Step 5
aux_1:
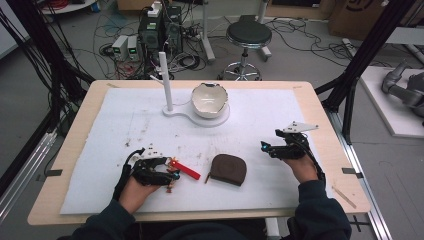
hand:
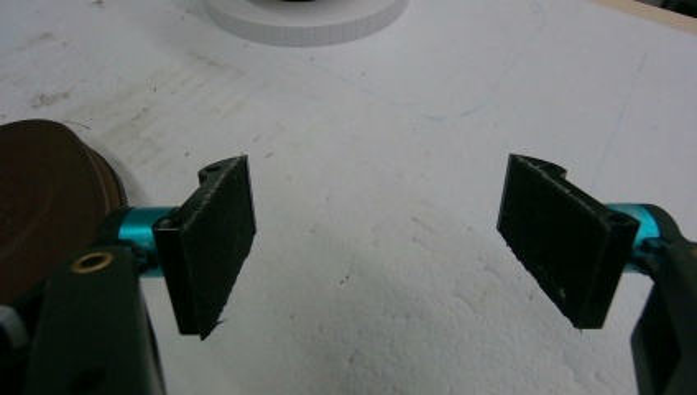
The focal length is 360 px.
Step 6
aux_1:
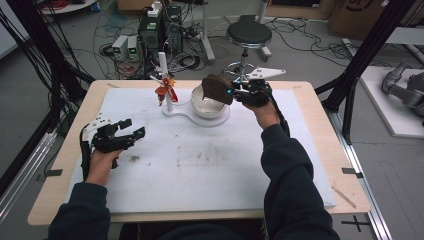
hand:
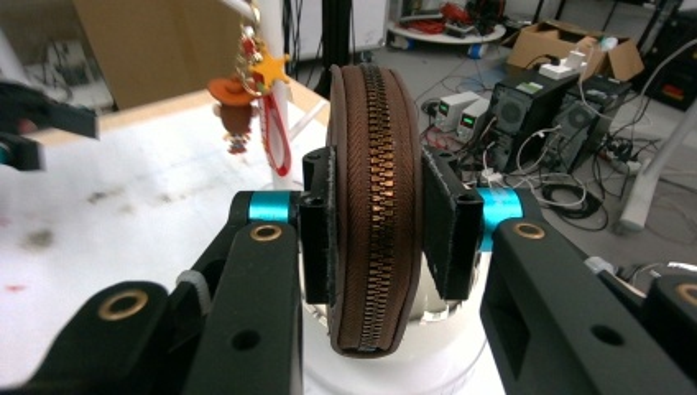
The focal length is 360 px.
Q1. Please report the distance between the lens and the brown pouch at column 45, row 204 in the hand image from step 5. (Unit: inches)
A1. 5.6

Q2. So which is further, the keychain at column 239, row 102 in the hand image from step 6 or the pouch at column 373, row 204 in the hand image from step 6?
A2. keychain

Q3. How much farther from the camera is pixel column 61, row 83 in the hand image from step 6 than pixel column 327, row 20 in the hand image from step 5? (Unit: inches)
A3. 66.5

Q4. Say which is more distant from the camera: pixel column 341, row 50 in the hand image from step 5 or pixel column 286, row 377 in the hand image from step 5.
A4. pixel column 341, row 50 in the hand image from step 5

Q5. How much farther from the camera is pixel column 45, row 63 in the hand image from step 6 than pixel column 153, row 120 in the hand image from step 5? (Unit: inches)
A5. 68.1

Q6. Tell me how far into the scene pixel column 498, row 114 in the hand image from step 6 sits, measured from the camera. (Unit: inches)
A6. 56.6

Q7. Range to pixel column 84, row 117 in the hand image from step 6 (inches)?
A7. 12.4

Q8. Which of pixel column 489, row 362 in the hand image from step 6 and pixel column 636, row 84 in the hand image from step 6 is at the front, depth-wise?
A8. pixel column 489, row 362 in the hand image from step 6

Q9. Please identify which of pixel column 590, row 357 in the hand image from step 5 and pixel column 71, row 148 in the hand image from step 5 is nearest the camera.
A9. pixel column 590, row 357 in the hand image from step 5

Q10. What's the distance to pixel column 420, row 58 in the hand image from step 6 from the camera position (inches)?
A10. 103.3

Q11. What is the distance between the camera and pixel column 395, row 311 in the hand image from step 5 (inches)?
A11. 5.7

